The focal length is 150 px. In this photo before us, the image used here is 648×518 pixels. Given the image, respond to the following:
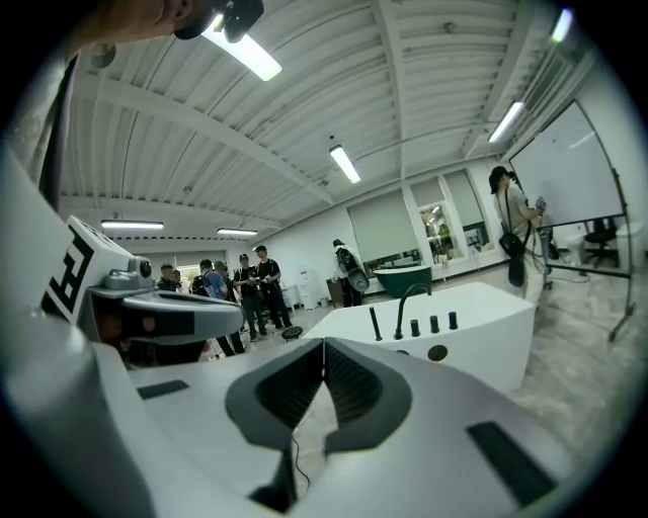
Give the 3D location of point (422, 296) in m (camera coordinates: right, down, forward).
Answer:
(0.863, 0.322, 1.193)

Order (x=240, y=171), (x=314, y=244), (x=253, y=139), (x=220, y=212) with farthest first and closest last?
1. (x=314, y=244)
2. (x=220, y=212)
3. (x=240, y=171)
4. (x=253, y=139)

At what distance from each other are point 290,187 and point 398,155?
240.0cm

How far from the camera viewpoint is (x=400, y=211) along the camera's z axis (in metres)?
3.64

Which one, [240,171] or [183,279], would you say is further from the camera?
[183,279]

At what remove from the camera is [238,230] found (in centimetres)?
356.6

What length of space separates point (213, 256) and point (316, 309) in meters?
3.79

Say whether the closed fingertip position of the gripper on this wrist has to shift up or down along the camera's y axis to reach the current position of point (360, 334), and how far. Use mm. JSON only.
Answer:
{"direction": "down", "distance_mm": 431}

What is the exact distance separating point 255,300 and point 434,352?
2894 mm

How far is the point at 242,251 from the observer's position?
5135 millimetres

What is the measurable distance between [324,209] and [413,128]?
3019 mm

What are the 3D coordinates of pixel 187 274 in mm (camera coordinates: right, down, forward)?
(-4175, 431, 3703)

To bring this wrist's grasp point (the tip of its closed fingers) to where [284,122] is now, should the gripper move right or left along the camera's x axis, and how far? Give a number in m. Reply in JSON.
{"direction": "left", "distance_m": 0.500}

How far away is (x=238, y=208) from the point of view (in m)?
3.18

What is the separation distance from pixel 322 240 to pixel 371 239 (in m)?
1.40

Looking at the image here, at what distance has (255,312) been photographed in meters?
2.79

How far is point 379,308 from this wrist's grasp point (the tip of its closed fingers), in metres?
1.35

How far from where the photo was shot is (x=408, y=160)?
2.85 meters

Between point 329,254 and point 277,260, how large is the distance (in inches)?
75.80

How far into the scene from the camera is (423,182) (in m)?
3.28

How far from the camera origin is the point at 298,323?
10.687ft

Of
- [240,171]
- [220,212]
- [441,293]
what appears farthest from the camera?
[220,212]

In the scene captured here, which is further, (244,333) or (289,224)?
(289,224)

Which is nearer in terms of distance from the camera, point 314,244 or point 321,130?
point 321,130

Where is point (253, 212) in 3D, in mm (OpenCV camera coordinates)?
(-1845, -1233, 3632)

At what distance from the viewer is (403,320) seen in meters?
0.92

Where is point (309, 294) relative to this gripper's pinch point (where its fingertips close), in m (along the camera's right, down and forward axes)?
(-0.441, 0.930, 4.157)
